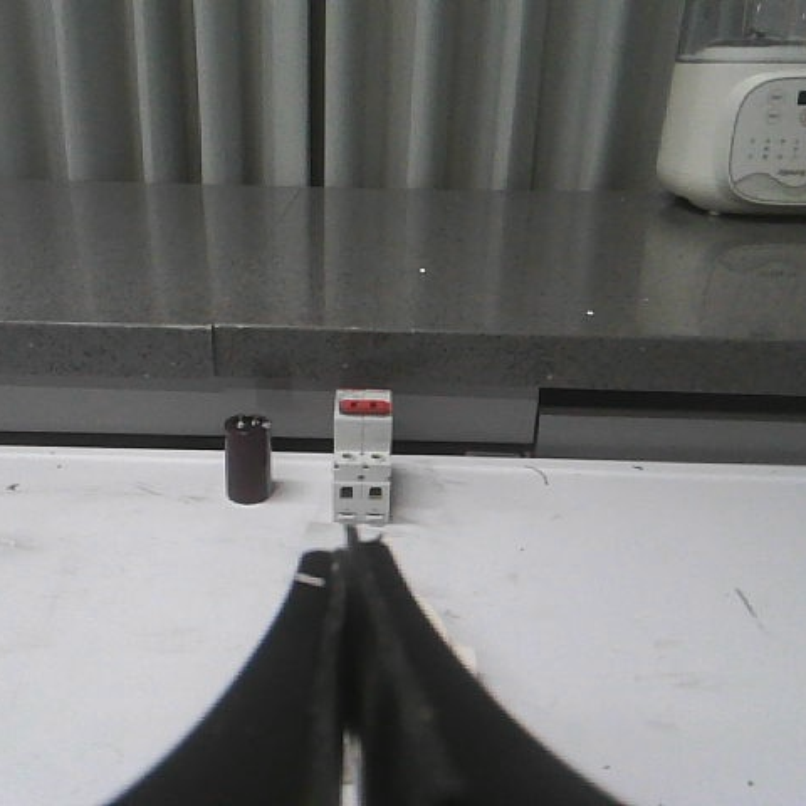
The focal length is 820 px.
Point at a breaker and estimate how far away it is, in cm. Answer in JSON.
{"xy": [360, 460], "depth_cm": 49.6}
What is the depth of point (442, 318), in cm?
59.1
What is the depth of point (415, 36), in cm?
96.3
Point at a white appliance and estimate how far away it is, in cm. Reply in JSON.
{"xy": [769, 125], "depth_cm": 84.3}
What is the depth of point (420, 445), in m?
0.61
